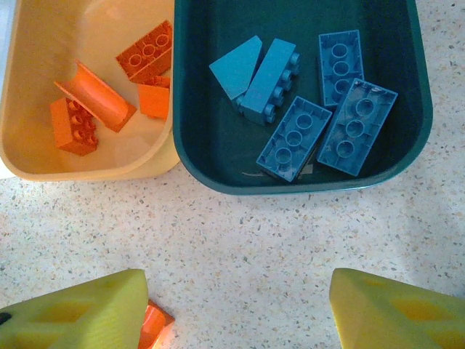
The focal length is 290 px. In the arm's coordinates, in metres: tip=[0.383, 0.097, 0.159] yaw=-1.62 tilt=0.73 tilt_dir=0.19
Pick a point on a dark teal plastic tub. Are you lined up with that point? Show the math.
Dark teal plastic tub: at (220, 145)
Going straight down, the gripper lands at: (274, 261)
Gap right in the image: about -0.042 m
Gap up in the image: about 0.100 m
Image right, in the arm's axes = (cos(yaw), sin(yaw)) = (cos(-1.62), sin(-1.62)) = (-0.049, -0.999)
Image up, in the arm's axes = (-sin(yaw), cos(yaw)) = (0.999, -0.049)
Move = gap right * image right + gap up * image up = -0.042 * (-0.049, -0.999) + 0.100 * (0.999, -0.049) = (0.102, 0.037) m
New position = tip + move = (0.383, 0.097) + (0.102, 0.037) = (0.485, 0.134) m
Distance to move = sqrt(0.102^2 + 0.037^2) = 0.109 m
Lined up (within 0.02 m)? 0.109 >= 0.02, so no
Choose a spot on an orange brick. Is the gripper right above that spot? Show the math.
Orange brick: at (71, 121)
Going straight down, the gripper lands at: (274, 261)
Gap right in the image: about -0.182 m
Gap up in the image: about 0.128 m
Image right, in the arm's axes = (cos(yaw), sin(yaw)) = (cos(-1.62), sin(-1.62)) = (-0.049, -0.999)
Image up, in the arm's axes = (-sin(yaw), cos(yaw)) = (0.999, -0.049)
Move = gap right * image right + gap up * image up = -0.182 * (-0.049, -0.999) + 0.128 * (0.999, -0.049) = (0.137, 0.176) m
New position = tip + move = (0.383, 0.097) + (0.137, 0.176) = (0.520, 0.273) m
Distance to move = sqrt(0.137^2 + 0.176^2) = 0.223 m
Lined up (within 0.02 m)? 0.223 >= 0.02, so no
